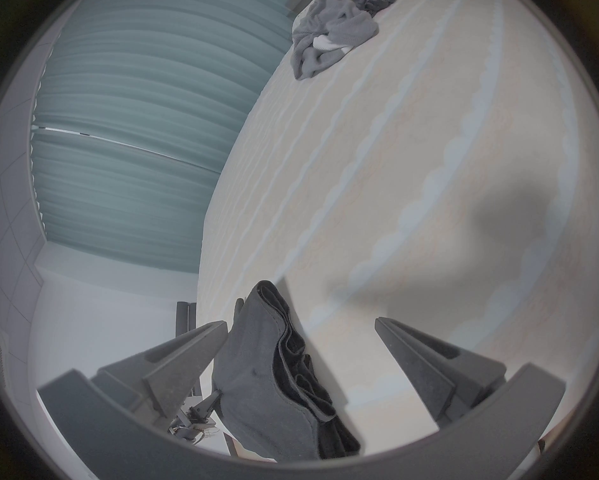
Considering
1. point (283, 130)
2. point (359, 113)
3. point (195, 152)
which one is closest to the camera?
point (359, 113)

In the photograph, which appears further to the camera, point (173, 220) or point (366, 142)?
point (173, 220)

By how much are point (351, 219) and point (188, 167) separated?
168.3cm

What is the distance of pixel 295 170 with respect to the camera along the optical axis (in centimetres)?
22.9

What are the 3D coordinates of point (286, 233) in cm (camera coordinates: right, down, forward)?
(-1.7, -0.8, 21.2)

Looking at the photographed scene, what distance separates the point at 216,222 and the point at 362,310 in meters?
0.722

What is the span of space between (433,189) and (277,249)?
183 mm

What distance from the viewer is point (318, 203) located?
174 millimetres

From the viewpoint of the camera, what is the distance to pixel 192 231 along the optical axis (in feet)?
5.707

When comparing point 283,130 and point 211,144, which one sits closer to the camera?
point 283,130

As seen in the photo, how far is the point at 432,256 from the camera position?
0.271ft

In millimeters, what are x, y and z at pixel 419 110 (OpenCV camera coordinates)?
(100, -107, 95)

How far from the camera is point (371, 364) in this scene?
9.3 centimetres

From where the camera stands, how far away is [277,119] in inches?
13.85

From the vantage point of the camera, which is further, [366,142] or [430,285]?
[366,142]

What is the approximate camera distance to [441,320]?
0.228ft

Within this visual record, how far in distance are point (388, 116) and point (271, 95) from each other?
65.6 cm

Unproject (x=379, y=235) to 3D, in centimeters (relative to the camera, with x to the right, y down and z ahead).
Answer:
(5.9, -0.4, 11.4)

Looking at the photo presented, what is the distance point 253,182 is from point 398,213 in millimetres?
342

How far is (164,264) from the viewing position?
1.892m

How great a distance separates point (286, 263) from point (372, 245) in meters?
0.110

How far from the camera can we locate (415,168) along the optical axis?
9.9 centimetres

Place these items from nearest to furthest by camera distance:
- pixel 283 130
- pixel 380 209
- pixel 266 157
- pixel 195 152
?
pixel 380 209
pixel 283 130
pixel 266 157
pixel 195 152
